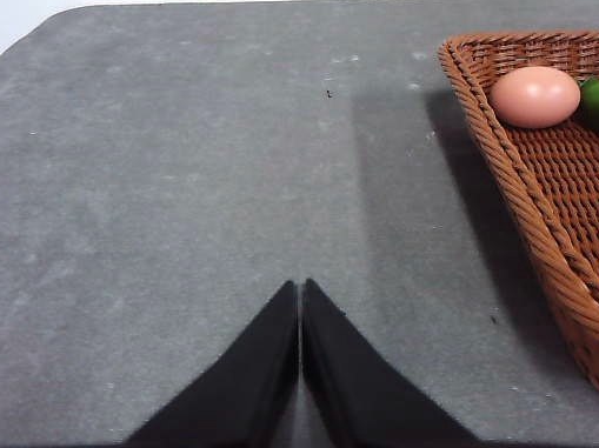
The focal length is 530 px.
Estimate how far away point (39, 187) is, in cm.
36.2
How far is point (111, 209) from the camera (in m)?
0.34
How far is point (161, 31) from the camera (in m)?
0.63
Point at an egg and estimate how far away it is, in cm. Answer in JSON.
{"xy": [536, 95], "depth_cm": 36.4}
